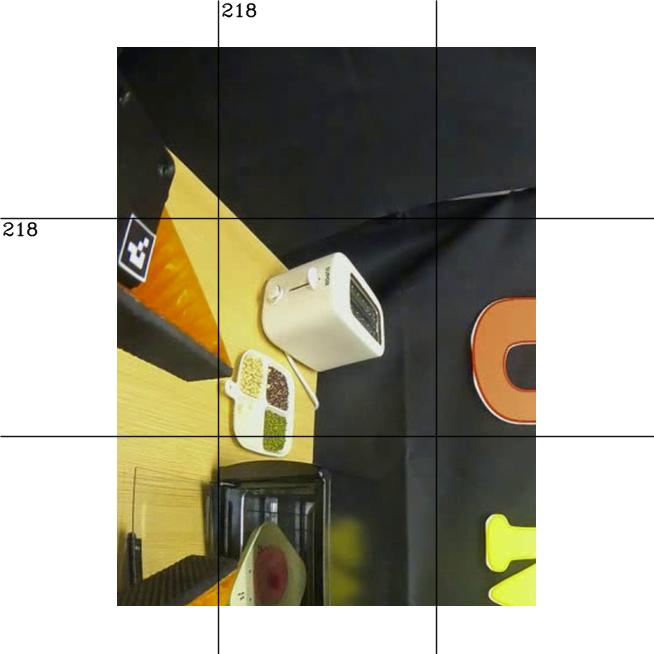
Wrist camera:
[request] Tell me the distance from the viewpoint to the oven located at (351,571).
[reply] Approx. 35.2 cm.
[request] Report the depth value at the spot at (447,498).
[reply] Approx. 60.2 cm.
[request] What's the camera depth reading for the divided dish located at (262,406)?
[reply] Approx. 55.2 cm.
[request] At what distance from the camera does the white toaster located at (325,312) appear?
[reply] Approx. 54.4 cm.
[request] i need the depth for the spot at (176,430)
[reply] Approx. 41.7 cm.
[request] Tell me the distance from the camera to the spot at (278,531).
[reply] Approx. 44.2 cm.
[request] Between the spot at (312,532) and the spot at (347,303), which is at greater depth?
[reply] The spot at (347,303).
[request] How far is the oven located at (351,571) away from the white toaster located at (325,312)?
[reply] Approx. 35.0 cm.
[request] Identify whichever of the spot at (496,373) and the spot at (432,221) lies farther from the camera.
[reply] The spot at (432,221).
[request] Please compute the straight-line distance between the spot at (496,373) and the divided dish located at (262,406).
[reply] Approx. 49.0 cm.
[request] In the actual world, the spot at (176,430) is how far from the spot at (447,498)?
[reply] Approx. 54.1 cm.
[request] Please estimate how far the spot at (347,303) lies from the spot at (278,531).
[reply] Approx. 34.0 cm.
